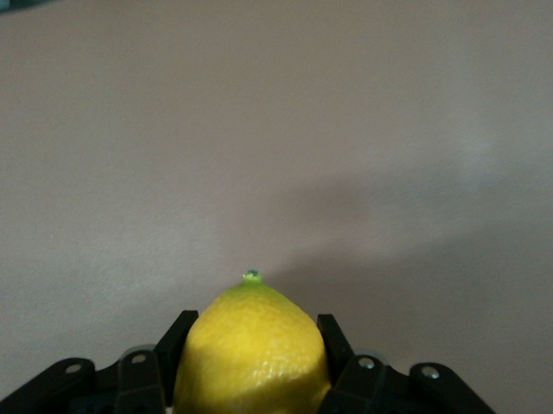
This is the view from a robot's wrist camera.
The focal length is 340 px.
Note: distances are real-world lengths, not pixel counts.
need distance pixel column 474, row 141 to pixel column 148, row 284
Round it. Answer in a sentence. -> The 3D distance between pixel column 474, row 141 and pixel column 148, row 284 comes to 25 cm.
What distance separates pixel column 85, row 354 from the camera? Round it. Answer in a sentence. -> In camera coordinates, pixel column 85, row 354 has a depth of 22 cm.
Not the pixel distance, the real one: how far is pixel column 359, row 178 from pixel column 85, row 354? Round it. Answer in a sentence. -> The distance separating pixel column 359, row 178 and pixel column 85, row 354 is roughly 22 cm.
how far is pixel column 265, row 211 from pixel column 38, row 235 in real life
Round it. Answer in a sentence. -> The actual distance between pixel column 38, row 235 and pixel column 265, row 211 is close to 16 cm.
Would you say pixel column 474, row 141 sits under 40 cm away from the camera? Answer yes or no. -> yes
Could you estimate how far pixel column 148, row 284 is from the camera? Round it. Answer in a sentence. -> The picture puts pixel column 148, row 284 at a depth of 23 cm.
